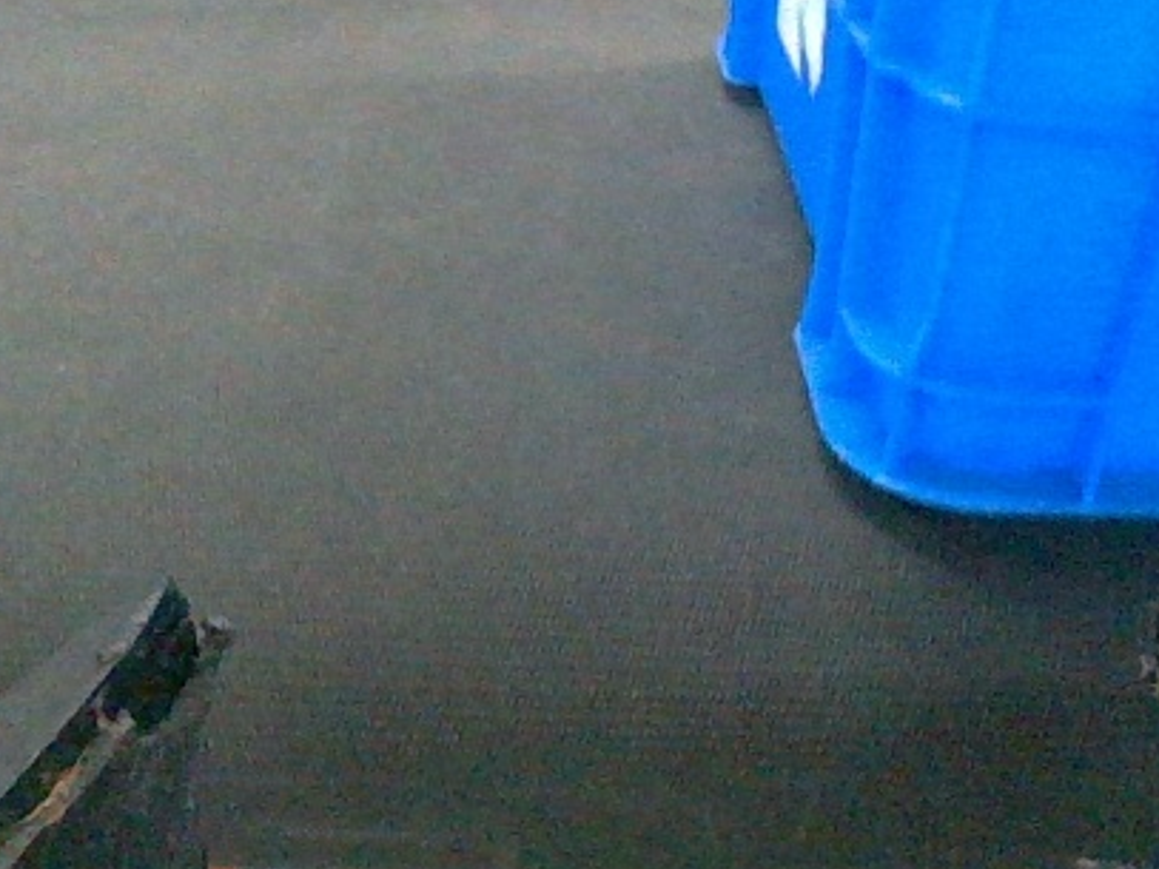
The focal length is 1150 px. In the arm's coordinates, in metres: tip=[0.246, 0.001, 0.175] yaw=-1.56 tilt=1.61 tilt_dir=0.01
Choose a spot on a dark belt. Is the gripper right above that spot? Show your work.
Dark belt: at (209, 371)
Where the gripper would land: below the picture
Offset right in the picture ~ -0.103 m
Offset up in the picture ~ 0.181 m
Picture right, in the arm's axes = (cos(yaw), sin(yaw)) = (cos(-1.56), sin(-1.56)) = (0.011, -1.000)
Picture up, in the arm's axes = (-sin(yaw), cos(yaw)) = (1.000, 0.011)
Move = offset right * picture right + offset up * picture up = -0.103 * (0.011, -1.000) + 0.181 * (1.000, 0.011) = (0.180, 0.105) m
New position = tip + move = (0.246, 0.001) + (0.180, 0.105) = (0.426, 0.106) m
Distance to move = sqrt(0.180**2 + 0.105**2) = 0.208 m
Lined up (within 0.02 m)? 0.208 >= 0.02, so no
